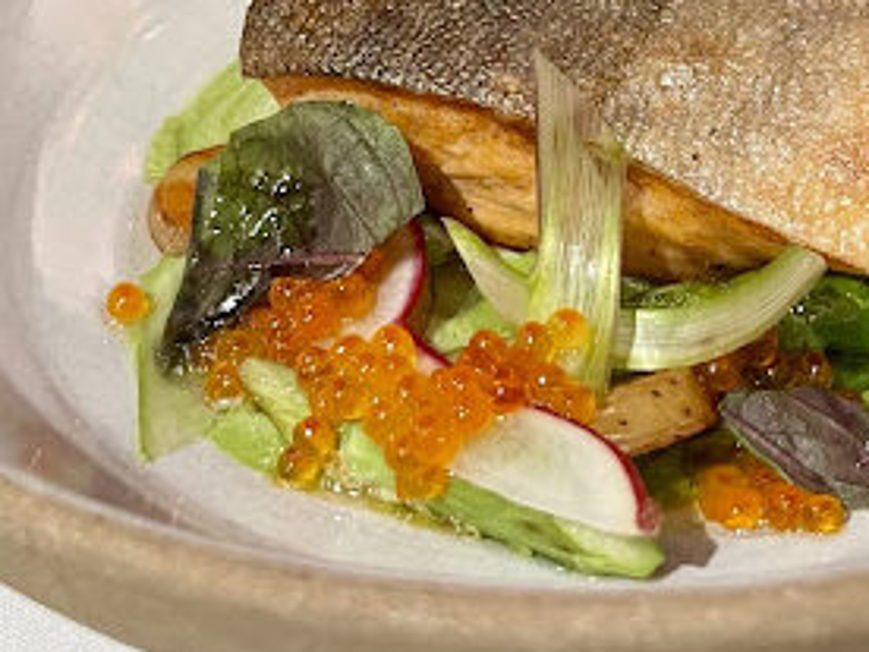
A string stretched from the fish roe at (391, 379) to the salad bed at (571, 338) would measure 27 mm.
